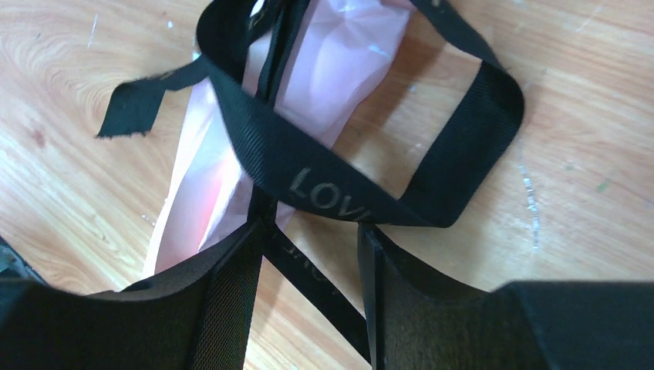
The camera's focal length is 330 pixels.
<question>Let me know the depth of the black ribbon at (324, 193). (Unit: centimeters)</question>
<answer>11.1</answer>
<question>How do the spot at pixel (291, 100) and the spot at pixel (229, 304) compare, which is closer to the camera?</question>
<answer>spot at pixel (229, 304)</answer>
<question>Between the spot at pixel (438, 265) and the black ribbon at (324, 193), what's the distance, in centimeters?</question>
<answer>6.5</answer>
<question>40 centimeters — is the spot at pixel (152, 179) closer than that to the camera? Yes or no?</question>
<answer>Yes.</answer>
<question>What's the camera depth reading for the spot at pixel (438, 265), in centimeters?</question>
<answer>14.1</answer>
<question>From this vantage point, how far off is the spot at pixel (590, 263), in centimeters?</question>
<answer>11.8</answer>
